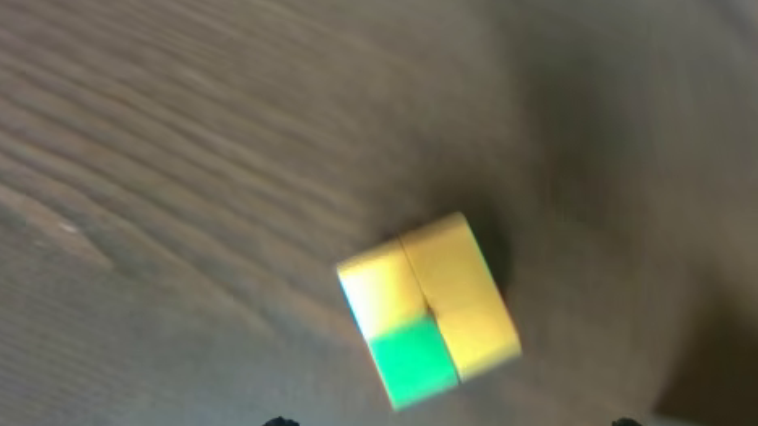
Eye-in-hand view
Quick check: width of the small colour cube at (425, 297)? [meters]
About 0.047 meters across.
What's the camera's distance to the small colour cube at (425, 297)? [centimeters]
That's 18.2 centimeters.
